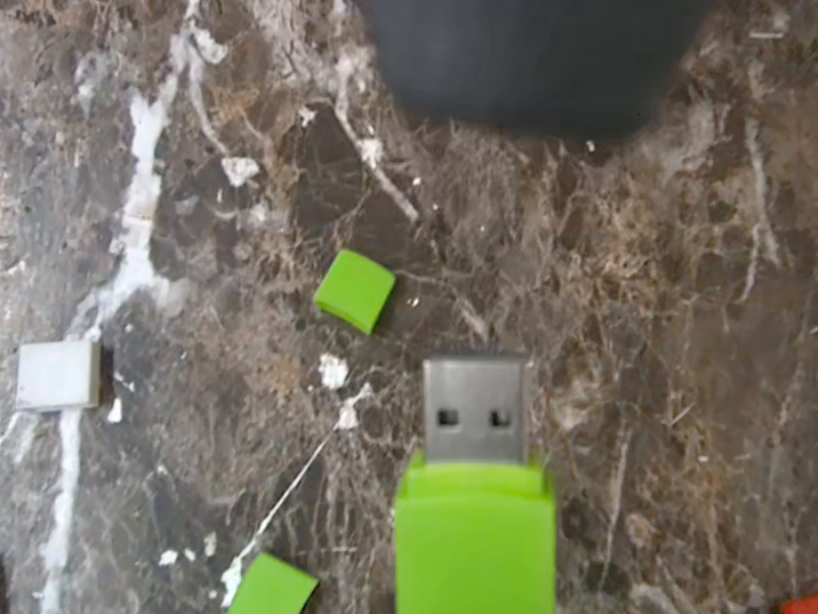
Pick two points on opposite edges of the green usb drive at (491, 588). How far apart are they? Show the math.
True size ≈ 1.8 cm
Endpoints: (397, 588), (553, 588)
Size in the image = 553 − 397 = 156 px
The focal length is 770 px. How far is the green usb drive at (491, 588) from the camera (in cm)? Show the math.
Depth = focal length × true size ÷ size in the image = 770 × 1.8 ÷ 156 = 8.9 cm
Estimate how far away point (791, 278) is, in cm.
24.9
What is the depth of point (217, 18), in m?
0.24
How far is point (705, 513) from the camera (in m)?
0.22
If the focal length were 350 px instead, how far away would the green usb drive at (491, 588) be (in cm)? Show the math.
Depth = focal length × true size ÷ size in the image = 350 × 1.8 ÷ 156 = 4.0 cm
